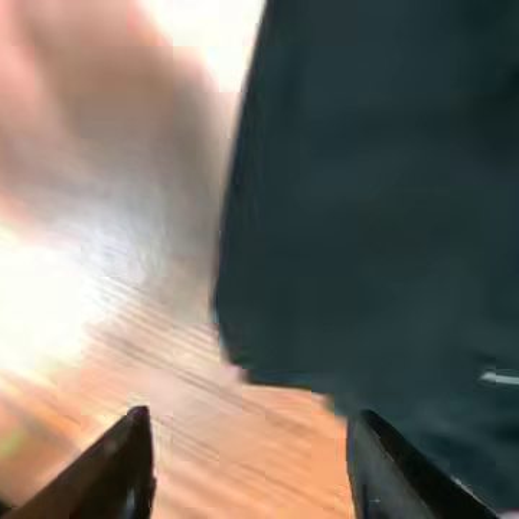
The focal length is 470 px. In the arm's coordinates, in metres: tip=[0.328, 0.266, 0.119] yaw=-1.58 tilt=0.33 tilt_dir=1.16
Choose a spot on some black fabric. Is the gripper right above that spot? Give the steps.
Black fabric: pixel (472, 283)
Going straight down, the gripper lands at: (348, 257)
Offset right in the picture ≈ 0.052 m
Offset up in the picture ≈ -0.007 m
Picture right, in the arm's axes = (cos(yaw), sin(yaw)) = (cos(-1.58), sin(-1.58)) = (-0.009, -1.000)
Picture up, in the arm's axes = (-sin(yaw), cos(yaw)) = (1.000, -0.009)
Move = offset right * picture right + offset up * picture up = 0.052 * (-0.009, -1.000) + (-0.007) * (1.000, -0.009) = (-0.007, -0.052) m
New position = tip + move = (0.328, 0.266) + (-0.007, -0.052) = (0.321, 0.214) m
Length of the move = sqrt((-0.007)^2 + (-0.052)^2) = 0.052 m
Lined up (within 0.02 m)? 0.052 >= 0.02, so no
